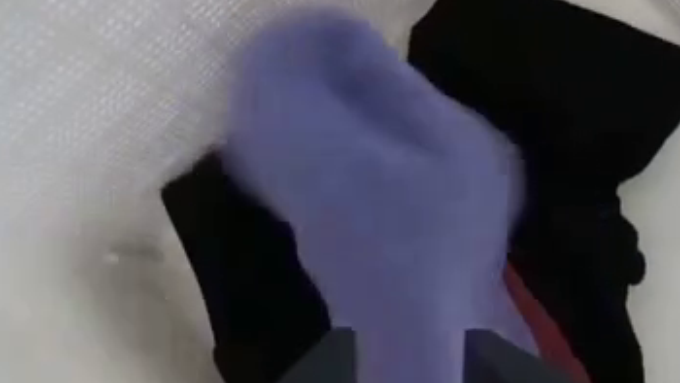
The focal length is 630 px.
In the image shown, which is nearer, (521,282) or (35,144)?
(35,144)

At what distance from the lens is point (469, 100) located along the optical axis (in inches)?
11.03

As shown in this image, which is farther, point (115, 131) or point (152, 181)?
point (152, 181)

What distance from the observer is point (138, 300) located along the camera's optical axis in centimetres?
28.5

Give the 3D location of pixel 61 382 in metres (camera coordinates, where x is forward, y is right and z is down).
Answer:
(0.212, -0.095, 0.065)

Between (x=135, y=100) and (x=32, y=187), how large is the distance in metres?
0.045

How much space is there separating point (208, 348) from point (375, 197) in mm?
131

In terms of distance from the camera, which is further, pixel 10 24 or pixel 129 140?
pixel 129 140

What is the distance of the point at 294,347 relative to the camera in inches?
10.05

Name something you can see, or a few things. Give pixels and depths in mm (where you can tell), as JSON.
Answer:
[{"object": "black clothes", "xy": [583, 80], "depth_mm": 267}, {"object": "purple garment", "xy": [381, 187]}]

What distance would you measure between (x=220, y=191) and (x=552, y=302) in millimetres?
146

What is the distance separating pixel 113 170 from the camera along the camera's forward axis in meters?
0.238

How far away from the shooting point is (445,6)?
0.945ft

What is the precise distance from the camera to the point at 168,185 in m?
0.275

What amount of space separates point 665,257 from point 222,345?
0.195m

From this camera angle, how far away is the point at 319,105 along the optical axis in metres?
0.235

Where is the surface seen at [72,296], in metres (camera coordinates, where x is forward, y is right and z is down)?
(0.249, -0.105, 0.042)

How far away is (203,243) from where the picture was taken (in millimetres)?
274
